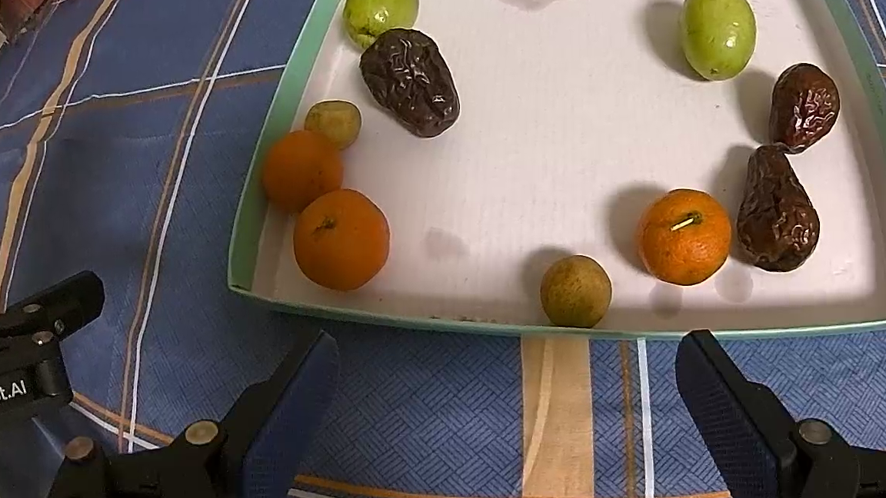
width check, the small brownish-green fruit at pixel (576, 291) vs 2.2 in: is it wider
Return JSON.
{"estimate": false}
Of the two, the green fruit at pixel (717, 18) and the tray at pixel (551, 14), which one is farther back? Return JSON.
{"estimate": "tray"}
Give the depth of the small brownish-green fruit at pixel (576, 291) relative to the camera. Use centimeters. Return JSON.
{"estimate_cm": 15.7}
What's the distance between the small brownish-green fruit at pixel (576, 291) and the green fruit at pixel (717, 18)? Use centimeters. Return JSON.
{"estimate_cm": 13.9}
